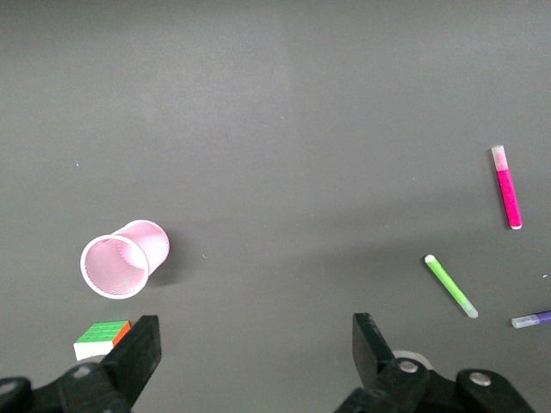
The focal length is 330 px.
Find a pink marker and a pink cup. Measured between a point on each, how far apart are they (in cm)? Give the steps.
Pink marker: at (504, 174), depth ≈ 48.7 cm
Pink cup: at (119, 261), depth ≈ 50.4 cm
Offset in the image plane ≈ 58.9 cm
Depth offset = 50.4 - 48.7 = 1.7 cm
Total distance = √(offset in the image plane² + depth offset²) = √(58.9² + 1.7²) = 58.9 cm
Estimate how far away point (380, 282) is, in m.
0.535
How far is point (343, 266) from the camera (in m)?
0.531
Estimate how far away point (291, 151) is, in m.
0.495
